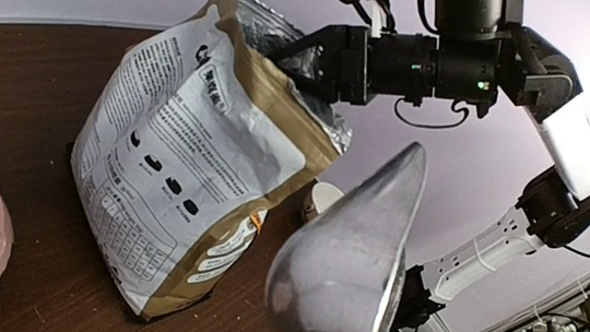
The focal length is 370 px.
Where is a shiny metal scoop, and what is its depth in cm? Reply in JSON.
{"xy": [335, 276], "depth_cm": 9.0}
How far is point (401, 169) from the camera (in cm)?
11.1
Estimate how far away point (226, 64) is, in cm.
26.9
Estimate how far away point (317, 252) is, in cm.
9.5
